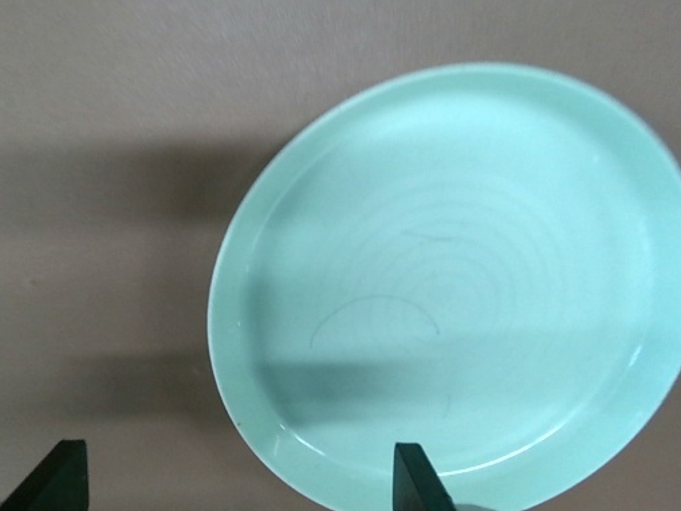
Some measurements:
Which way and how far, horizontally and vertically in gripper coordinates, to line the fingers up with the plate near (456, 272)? right: 8.2 centimeters, up: 5.3 centimeters
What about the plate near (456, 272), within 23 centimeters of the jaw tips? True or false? true
